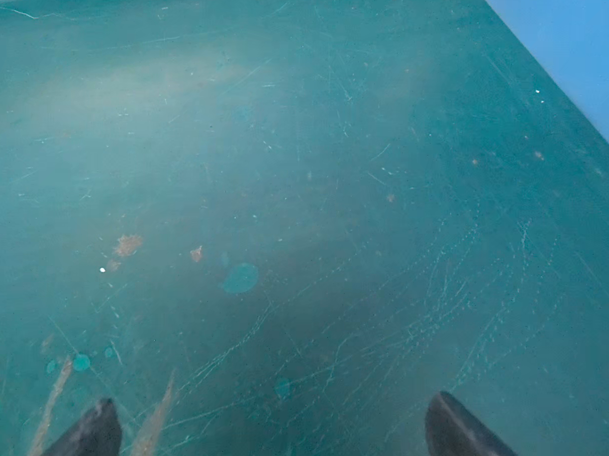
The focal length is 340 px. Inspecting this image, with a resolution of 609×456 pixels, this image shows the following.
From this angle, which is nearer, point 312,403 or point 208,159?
point 312,403

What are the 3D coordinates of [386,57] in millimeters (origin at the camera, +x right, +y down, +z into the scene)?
(60, -122, 264)

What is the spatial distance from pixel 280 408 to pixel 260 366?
1.9cm

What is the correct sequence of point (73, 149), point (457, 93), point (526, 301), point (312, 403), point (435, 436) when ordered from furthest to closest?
1. point (457, 93)
2. point (73, 149)
3. point (526, 301)
4. point (312, 403)
5. point (435, 436)

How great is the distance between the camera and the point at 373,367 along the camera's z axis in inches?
6.43

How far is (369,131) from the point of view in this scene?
22.9 cm

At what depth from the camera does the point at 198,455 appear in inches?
5.61

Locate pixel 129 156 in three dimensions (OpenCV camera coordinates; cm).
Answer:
(-11.6, -4.5, 21.1)

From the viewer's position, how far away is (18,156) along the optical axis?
20.6cm

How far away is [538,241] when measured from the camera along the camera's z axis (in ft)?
0.651

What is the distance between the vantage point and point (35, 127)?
21.9cm

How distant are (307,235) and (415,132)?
10.1 cm

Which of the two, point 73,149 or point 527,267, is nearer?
point 527,267

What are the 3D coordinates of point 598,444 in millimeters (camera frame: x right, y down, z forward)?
(120, 84, 157)

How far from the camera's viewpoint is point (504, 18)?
0.943 ft

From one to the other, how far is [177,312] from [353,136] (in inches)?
5.88

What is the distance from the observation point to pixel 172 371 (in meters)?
0.156

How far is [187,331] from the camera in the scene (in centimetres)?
16.5

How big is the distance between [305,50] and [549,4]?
174mm

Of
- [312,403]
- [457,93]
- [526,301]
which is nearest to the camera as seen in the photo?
[312,403]

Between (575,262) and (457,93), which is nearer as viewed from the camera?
(575,262)

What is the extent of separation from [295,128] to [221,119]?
52mm

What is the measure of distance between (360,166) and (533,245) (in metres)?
0.100
